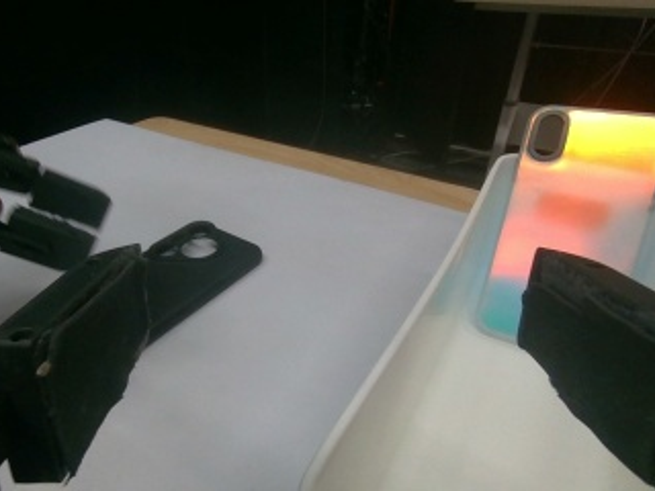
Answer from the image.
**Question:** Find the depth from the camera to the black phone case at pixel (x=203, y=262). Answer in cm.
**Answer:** 32.5

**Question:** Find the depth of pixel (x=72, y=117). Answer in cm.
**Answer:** 121.2

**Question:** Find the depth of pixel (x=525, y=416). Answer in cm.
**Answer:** 23.9

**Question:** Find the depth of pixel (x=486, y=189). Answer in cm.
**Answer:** 25.4

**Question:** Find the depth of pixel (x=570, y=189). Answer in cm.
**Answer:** 27.6

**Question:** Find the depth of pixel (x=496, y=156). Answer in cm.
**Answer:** 164.8

